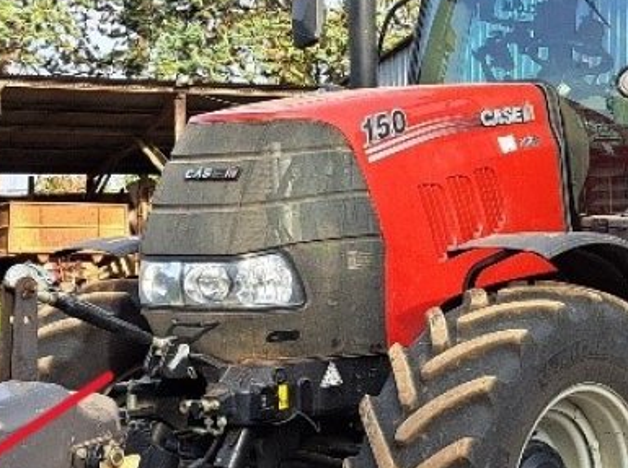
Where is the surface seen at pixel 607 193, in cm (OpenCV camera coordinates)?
(106, -15, 541)

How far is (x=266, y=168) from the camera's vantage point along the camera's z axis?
468cm

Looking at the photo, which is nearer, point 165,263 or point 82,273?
point 165,263

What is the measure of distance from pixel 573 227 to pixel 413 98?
2.67 ft

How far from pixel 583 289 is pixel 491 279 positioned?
0.53m

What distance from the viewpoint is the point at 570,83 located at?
5511 millimetres

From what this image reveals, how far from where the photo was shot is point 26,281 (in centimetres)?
466

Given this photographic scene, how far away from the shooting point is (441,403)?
13.1 feet

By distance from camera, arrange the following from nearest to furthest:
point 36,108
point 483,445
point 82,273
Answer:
point 483,445 < point 82,273 < point 36,108

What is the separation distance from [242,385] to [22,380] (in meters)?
0.66

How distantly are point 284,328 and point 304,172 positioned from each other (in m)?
0.48

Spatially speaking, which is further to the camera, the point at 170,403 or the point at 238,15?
the point at 238,15

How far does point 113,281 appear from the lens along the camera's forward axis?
5534mm

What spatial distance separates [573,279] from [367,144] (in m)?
0.91

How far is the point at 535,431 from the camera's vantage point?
4501mm

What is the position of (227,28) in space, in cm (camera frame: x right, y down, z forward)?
(-188, -450, 3352)

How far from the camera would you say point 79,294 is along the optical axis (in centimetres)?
541

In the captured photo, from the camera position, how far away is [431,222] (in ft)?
15.9

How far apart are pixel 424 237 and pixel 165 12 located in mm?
29276

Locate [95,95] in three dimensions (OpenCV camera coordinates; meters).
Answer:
(-2.87, -1.83, 20.30)

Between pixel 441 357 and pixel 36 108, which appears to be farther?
pixel 36 108

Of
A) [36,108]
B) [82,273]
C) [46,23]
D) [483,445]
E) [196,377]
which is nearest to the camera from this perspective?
[483,445]

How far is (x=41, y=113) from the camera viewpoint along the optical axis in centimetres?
2106
